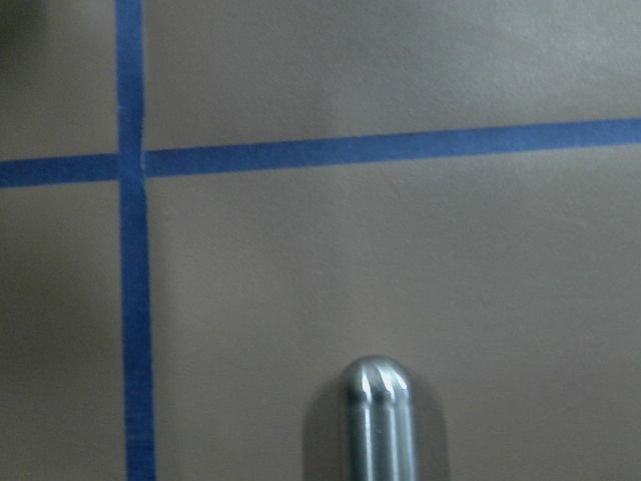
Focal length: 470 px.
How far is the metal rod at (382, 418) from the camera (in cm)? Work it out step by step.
Real size ≈ 2.1 cm
Edge pixels: (344, 421), (413, 417)
Size in the image = sqrt((413 - 344)^2 + (421 - 417)^2) = 69 px
Distance from the camera = focal length * real size / size in the image = 470 * 2.1 / 69 = 14.3 cm
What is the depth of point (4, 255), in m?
0.159
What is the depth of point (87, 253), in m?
0.159
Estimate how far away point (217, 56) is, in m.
0.167
